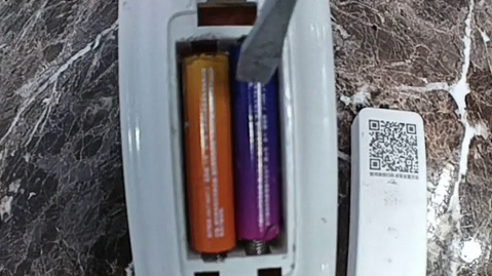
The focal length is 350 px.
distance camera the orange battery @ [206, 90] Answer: 7 cm
